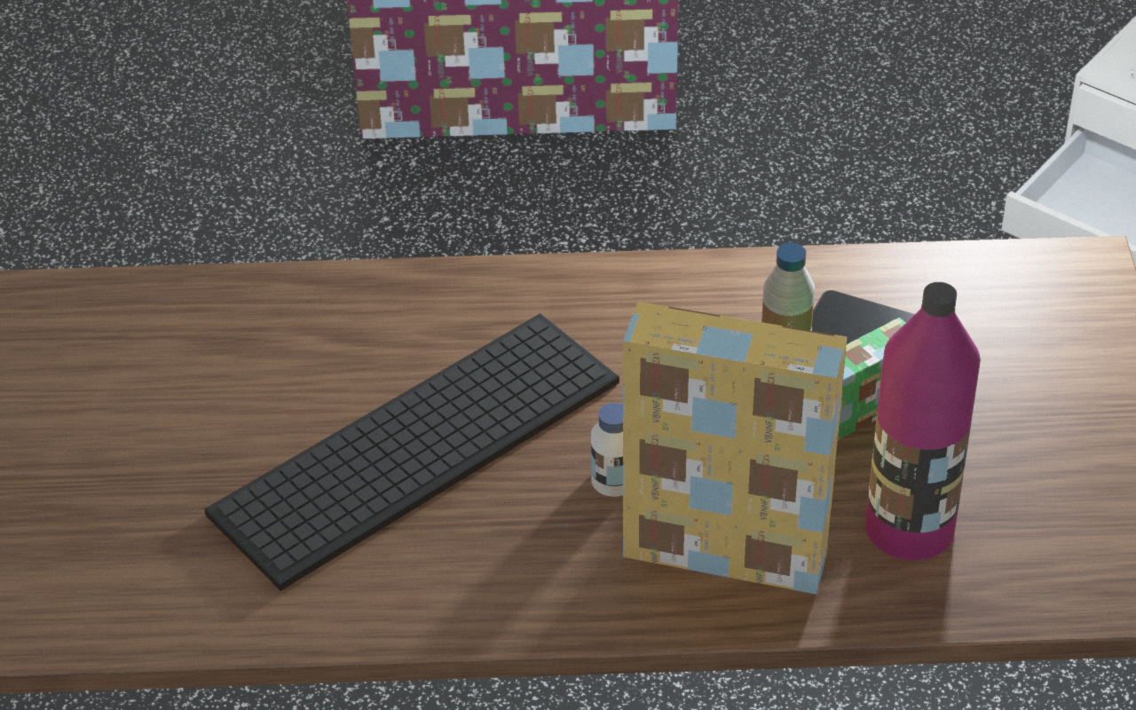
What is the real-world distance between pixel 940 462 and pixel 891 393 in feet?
0.295

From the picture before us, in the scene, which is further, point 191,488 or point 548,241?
point 548,241

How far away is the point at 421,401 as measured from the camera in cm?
236.6

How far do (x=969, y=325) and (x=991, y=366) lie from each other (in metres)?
0.065

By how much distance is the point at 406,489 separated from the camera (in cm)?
227.5

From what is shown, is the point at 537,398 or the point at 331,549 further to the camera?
the point at 537,398

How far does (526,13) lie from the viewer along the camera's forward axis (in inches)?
156.49

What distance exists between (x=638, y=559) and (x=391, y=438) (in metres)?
0.291

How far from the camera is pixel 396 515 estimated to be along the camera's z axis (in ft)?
7.419

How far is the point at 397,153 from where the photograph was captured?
4.128 m

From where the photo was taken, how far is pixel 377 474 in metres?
2.291

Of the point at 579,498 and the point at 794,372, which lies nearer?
the point at 794,372

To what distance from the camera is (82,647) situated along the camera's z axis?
2.159m

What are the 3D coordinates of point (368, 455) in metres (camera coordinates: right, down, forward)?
(-0.202, 0.102, 2.309)

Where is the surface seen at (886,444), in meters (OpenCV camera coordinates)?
(0.298, 0.083, 2.136)

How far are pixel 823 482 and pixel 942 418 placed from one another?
0.405ft

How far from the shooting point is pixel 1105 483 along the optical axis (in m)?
2.288
